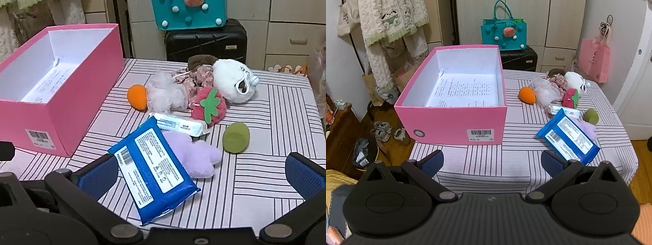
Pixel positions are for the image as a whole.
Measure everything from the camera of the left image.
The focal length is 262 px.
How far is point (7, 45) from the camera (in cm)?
88.5
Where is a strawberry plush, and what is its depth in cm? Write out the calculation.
Pixel: (210, 105)
Endpoints: (195, 98), (224, 115)
Apparent size = √((224 - 195)² + (115 - 98)²) = 34 px
Physical size ≈ 5.7 cm
Depth = focal length · physical size / apparent size = 262 · 5.7 / 34 = 43.9 cm
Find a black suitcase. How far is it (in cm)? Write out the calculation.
Pixel: (206, 41)
Endpoints: (164, 39), (247, 40)
Apparent size = √((247 - 164)² + (40 - 39)²) = 83 px
Physical size ≈ 35.6 cm
Depth = focal length · physical size / apparent size = 262 · 35.6 / 83 = 112.4 cm
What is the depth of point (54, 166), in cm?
35.3
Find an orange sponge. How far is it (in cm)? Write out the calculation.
Pixel: (137, 96)
Endpoints: (136, 84), (137, 110)
Apparent size = √((137 - 136)² + (110 - 84)²) = 26 px
Physical size ≈ 4.7 cm
Depth = focal length · physical size / apparent size = 262 · 4.7 / 26 = 47.4 cm
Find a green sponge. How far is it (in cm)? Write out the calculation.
Pixel: (235, 138)
Endpoints: (236, 122), (236, 154)
Apparent size = 154 - 122 = 32 px
Physical size ≈ 4.7 cm
Depth = focal length · physical size / apparent size = 262 · 4.7 / 32 = 38.5 cm
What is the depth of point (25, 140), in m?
0.36
